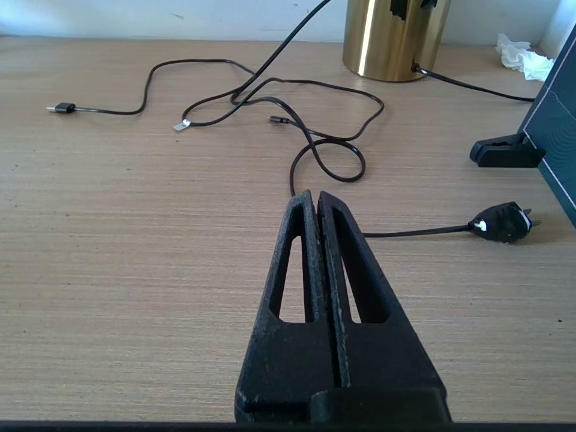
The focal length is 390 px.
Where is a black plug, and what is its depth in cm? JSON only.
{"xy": [501, 224], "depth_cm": 31.3}
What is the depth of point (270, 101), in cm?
45.9
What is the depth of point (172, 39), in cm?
57.6
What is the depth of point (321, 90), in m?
0.478
